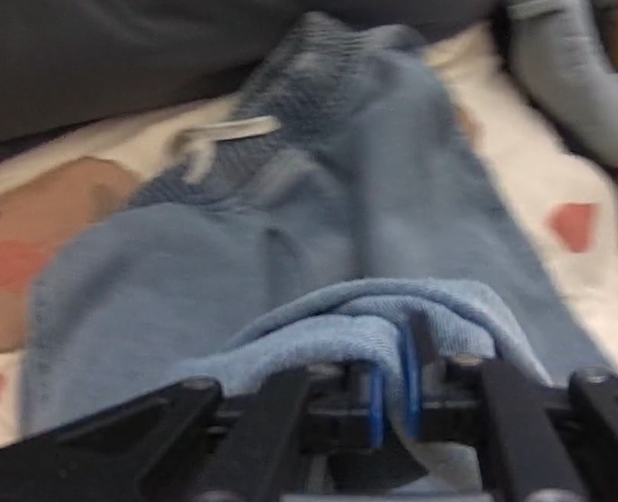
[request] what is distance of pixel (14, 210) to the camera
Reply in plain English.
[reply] About 34.4 cm from the camera.
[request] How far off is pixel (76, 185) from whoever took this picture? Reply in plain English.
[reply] It's 37.5 cm away.
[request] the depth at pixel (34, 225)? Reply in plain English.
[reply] Close to 34.7 cm.
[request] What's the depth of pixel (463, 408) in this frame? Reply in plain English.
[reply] Maybe 9.3 cm.
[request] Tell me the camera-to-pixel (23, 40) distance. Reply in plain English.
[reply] It's about 29.1 cm away.
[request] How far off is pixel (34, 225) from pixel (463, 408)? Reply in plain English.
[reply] Just about 33.1 cm.
